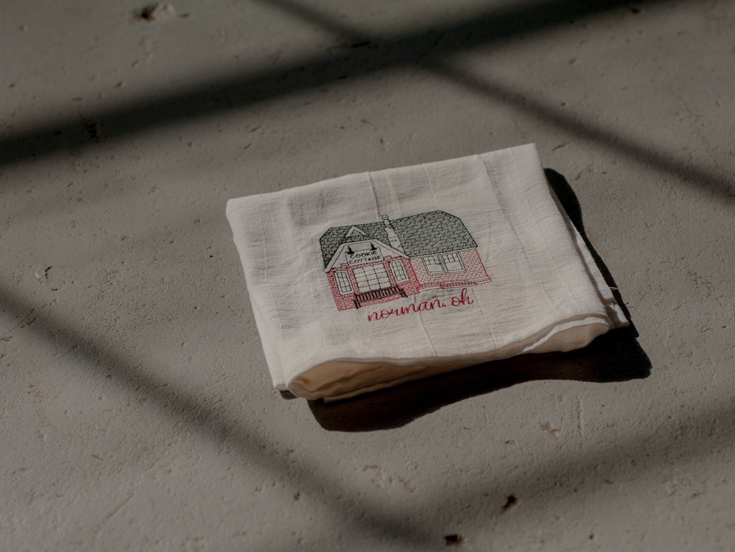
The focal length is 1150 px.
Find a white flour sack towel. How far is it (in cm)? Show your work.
Pixel: (416, 273)
Opposite edges: (247, 283), (591, 260)
Span in the image = √((591 − 247)² + (283 − 260)²) = 345 px
Real span ≈ 24.5 cm
Depth = focal length × real span / span in the image = 1150 × 24.5 / 345 = 81.7 cm
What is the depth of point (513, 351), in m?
0.782
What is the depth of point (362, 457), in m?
0.748
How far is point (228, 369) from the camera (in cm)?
79.3
